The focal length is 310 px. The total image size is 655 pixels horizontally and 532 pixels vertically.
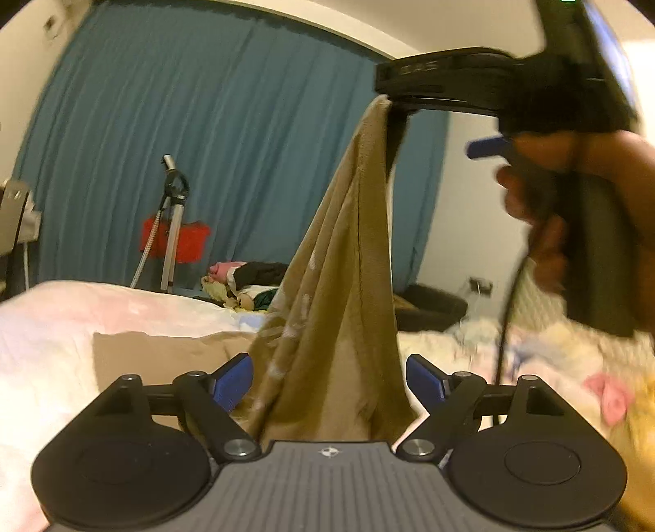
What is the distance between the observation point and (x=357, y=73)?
1.920m

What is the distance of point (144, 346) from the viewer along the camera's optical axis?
0.409 metres

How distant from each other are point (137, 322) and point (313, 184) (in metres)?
1.673

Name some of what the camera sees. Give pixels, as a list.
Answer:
- pink bedcover [62,319]
- tan garment [340,295]

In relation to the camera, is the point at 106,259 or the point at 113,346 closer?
the point at 113,346

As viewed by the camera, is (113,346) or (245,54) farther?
(245,54)

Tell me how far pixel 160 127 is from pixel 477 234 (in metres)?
2.163

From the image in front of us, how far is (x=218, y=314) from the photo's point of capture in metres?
0.663

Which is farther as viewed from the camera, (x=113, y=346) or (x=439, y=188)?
(x=439, y=188)

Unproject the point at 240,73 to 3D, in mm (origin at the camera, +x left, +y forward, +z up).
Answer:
(606, 1654, 1390)

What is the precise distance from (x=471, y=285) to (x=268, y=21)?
233.9cm

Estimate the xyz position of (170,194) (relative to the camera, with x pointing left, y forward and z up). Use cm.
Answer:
(73.7, 123.9, 40.1)

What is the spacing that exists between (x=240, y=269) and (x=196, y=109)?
1.118 metres

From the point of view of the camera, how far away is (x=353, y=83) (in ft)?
6.317

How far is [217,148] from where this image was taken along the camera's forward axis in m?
1.721

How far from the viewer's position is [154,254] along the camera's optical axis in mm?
1380

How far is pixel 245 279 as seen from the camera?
1.509m

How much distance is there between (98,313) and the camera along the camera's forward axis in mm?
465
